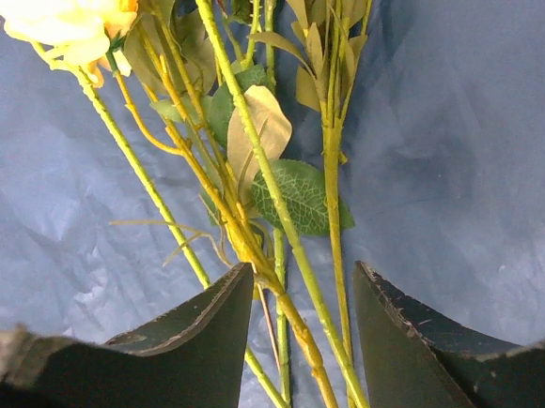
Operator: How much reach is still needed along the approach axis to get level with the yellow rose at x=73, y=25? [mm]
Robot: 89mm
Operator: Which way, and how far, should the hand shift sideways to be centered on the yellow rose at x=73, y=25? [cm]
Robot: 10.1cm left
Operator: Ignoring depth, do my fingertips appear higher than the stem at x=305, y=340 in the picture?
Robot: yes
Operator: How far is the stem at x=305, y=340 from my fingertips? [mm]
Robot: 37mm
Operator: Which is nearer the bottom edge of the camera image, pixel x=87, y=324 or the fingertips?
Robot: pixel x=87, y=324
